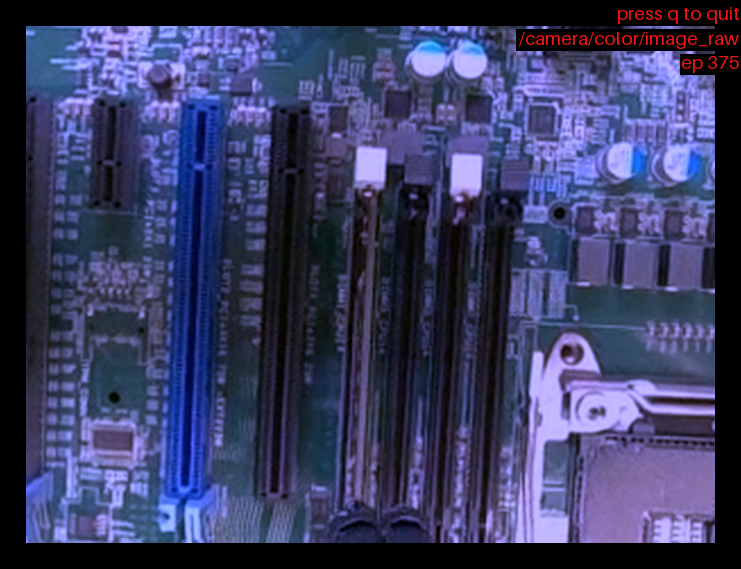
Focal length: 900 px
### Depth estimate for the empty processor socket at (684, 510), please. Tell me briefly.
Maybe 8.4 inches.

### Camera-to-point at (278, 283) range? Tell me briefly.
Approximately 8.1 inches.

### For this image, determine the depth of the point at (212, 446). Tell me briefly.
About 8.3 inches from the camera.

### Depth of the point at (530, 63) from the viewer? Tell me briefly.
Close to 8.3 inches.

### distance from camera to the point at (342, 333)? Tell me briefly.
Depth: 8.3 inches.

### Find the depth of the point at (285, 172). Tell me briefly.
Looks like 7.9 inches.

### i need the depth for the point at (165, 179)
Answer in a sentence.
It's roughly 8.2 inches from the lens.

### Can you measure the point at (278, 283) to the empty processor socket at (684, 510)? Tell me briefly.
4.3 inches

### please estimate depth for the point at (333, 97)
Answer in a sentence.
The point at (333, 97) sits about 8.2 inches away.

